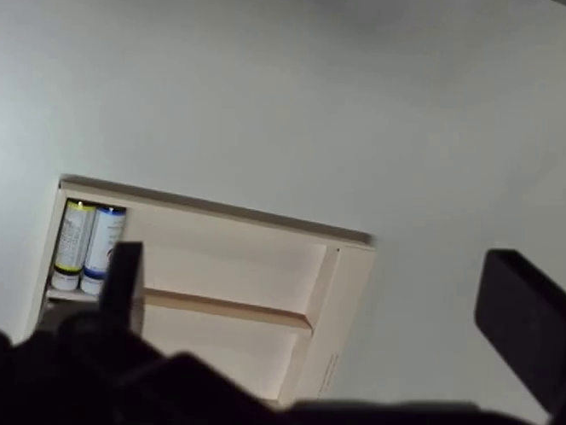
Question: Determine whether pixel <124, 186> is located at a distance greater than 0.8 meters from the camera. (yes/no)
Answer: no

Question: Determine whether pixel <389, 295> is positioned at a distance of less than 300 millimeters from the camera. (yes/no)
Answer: no

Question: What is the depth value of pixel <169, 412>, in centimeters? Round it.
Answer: Depth: 9 centimeters.

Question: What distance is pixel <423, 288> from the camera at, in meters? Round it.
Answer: 0.64 meters from the camera.

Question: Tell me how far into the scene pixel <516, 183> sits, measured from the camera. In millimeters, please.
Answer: 644 millimeters.

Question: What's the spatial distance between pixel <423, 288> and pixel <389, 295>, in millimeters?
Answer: Roughly 37 millimeters.

